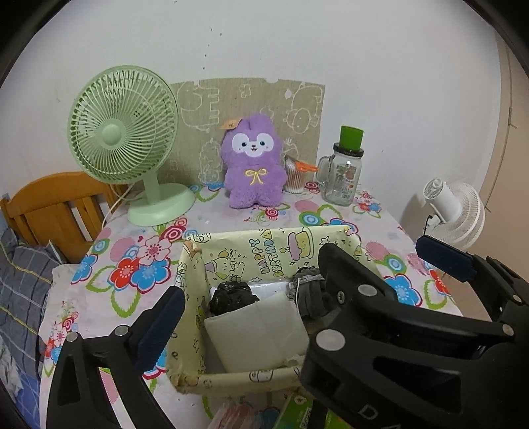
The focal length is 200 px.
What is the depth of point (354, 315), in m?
0.05
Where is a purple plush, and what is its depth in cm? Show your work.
Location: (250, 151)
Edges: (226, 165), (280, 158)
Apparent span = √((280 - 226)² + (165 - 158)²) = 54 px
Real span ≈ 11.8 cm
Distance = focal length × real span / apparent span = 200 × 11.8 / 54 = 43.7 cm
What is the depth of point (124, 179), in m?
0.29
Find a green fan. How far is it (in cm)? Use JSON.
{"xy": [124, 116], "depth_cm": 21.1}
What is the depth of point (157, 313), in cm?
8.1
